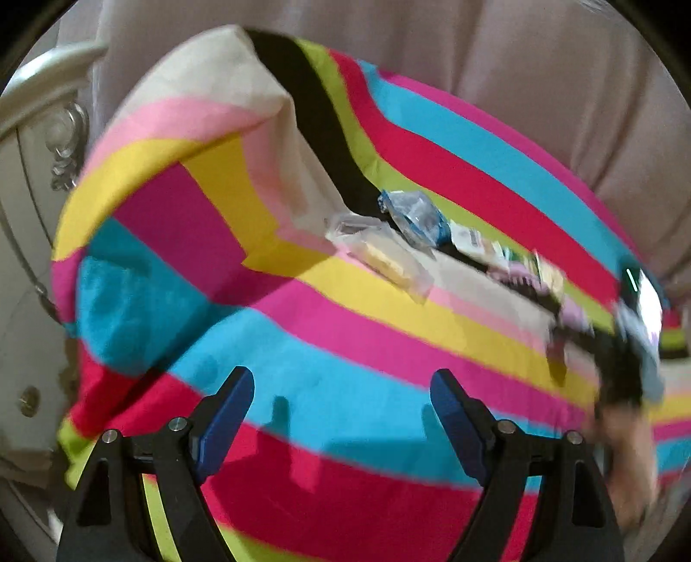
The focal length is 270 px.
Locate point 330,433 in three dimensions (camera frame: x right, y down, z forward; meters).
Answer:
(-0.007, 0.080, 0.144)

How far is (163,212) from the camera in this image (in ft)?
0.319

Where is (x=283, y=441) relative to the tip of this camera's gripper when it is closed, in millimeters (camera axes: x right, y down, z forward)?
(-33, 47, 3)

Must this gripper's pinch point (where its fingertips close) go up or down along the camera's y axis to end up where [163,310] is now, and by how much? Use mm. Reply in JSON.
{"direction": "up", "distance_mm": 28}

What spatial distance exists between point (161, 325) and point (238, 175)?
0.091 meters

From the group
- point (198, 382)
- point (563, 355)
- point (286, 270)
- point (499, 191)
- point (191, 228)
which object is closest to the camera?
point (191, 228)

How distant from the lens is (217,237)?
0.440 ft

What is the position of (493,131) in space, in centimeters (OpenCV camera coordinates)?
(21.5, -23.5, 27.7)

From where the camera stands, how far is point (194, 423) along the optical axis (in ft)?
0.230

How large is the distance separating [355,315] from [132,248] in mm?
157

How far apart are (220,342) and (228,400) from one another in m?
0.079

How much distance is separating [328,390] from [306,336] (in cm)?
4.0

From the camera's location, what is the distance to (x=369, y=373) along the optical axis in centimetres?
17.5

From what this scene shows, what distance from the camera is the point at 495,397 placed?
18.7cm

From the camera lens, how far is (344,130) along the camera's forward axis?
215mm

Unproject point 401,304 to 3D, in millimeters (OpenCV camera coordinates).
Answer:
(51, 6, 223)

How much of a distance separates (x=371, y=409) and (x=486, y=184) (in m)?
0.320

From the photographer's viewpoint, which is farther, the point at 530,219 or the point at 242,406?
the point at 530,219

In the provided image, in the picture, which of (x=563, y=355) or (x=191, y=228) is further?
(x=563, y=355)

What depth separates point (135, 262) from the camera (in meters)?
0.094

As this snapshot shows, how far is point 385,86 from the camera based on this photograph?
0.274m

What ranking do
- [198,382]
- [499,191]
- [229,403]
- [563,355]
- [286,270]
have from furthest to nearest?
[499,191] > [563,355] > [286,270] > [198,382] > [229,403]

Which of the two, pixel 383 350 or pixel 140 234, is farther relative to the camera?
pixel 383 350

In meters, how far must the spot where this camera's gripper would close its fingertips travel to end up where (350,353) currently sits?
0.052

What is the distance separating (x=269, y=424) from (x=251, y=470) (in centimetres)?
3.0

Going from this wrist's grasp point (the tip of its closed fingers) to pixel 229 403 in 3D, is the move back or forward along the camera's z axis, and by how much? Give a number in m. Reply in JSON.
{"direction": "back", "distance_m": 0.046}

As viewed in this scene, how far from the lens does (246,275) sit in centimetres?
17.7
